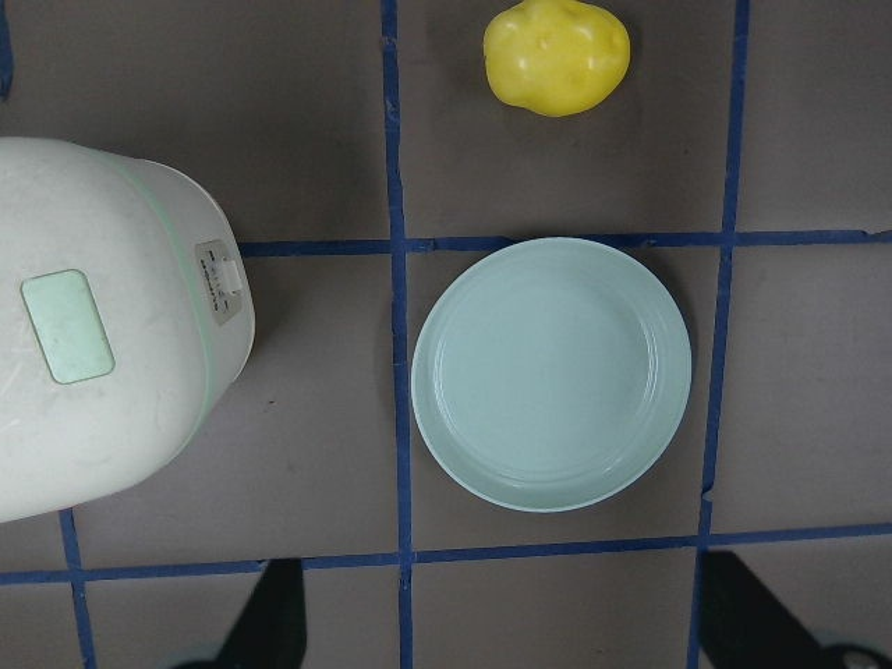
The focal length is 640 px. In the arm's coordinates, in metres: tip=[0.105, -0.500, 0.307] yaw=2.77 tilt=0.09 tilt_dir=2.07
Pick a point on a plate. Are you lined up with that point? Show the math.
Plate: at (552, 361)
Going straight down, the gripper lands at: (437, 354)
Gap right in the picture ≈ 0.084 m
Gap up in the picture ≈ -0.009 m
Picture right, in the arm's axes = (cos(yaw), sin(yaw)) = (cos(2.77), sin(2.77)) = (-0.932, 0.363)
Picture up, in the arm's axes = (-sin(yaw), cos(yaw)) = (-0.363, -0.932)
Move = gap right × picture right + gap up × picture up = 0.084 × (-0.932, 0.363) + (-0.009) × (-0.363, -0.932) = (-0.075, 0.039) m
Target = tip + move = (0.105, -0.500) + (-0.075, 0.039) = (0.030, -0.461) m
Length of the move = √((-0.075)² + 0.039²) = 0.085 m
Lined up (within 0.02 m)? 0.085 ≥ 0.02, so no
